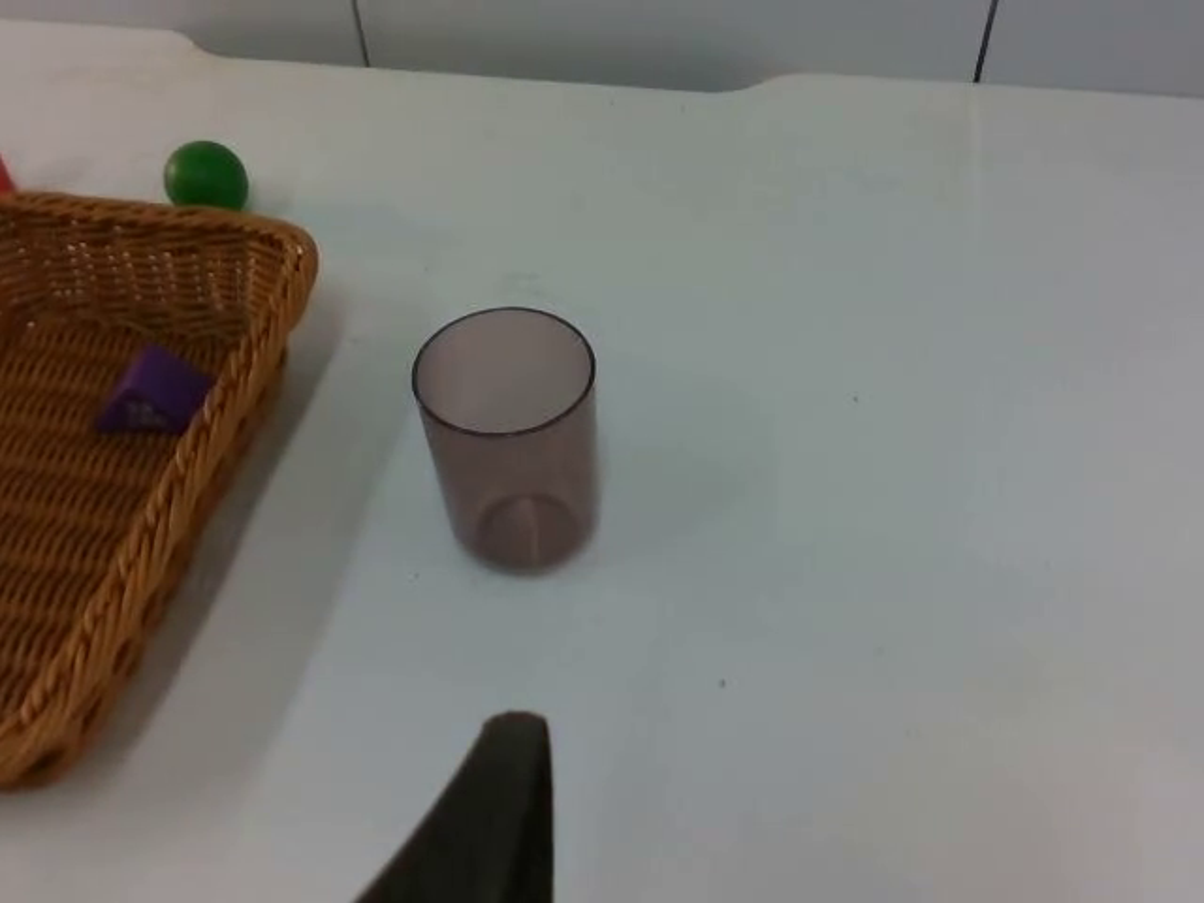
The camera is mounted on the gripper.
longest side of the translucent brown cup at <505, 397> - 10.6 centimeters
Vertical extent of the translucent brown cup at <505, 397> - 9.9 centimeters
